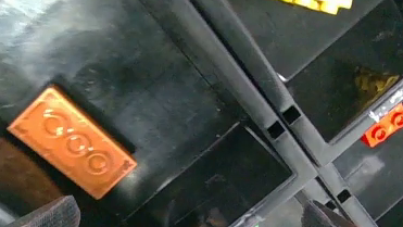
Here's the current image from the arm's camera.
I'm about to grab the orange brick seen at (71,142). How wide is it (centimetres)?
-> 3.2 cm
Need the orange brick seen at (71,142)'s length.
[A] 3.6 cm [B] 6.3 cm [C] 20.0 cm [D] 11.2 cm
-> [B]
